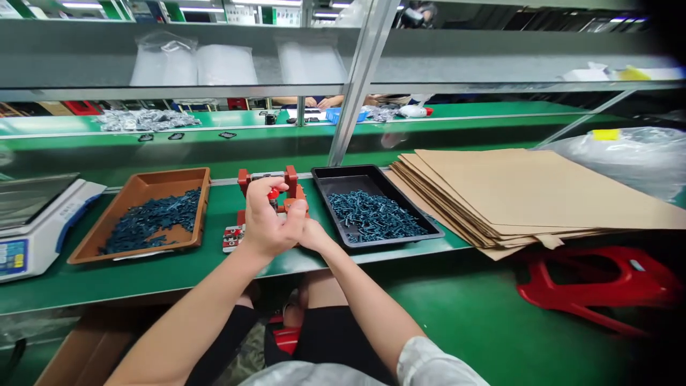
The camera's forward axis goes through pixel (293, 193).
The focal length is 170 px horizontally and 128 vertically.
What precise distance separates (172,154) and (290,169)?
0.786 m

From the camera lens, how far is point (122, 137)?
0.975 m

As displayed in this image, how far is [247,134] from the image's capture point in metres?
1.018

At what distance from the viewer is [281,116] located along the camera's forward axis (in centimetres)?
124.9

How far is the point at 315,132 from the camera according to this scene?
45.93 inches

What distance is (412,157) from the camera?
659 millimetres

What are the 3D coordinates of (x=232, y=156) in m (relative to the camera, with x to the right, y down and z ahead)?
(-0.335, -0.273, 0.927)

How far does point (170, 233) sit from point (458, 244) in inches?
30.70

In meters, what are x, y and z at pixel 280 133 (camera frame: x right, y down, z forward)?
(-0.079, -0.535, 1.127)

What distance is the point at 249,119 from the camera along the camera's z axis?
344.2 cm

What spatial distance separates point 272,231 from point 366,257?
1.137 feet

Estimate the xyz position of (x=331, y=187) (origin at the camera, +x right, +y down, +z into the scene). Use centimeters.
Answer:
(16.9, -3.1, 72.2)

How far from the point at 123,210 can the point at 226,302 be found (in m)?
0.503

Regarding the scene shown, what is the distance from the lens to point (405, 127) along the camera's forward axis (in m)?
1.416

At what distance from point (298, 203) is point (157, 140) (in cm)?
112.7

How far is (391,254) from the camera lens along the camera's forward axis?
16.89 inches

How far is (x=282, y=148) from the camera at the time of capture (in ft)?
3.656
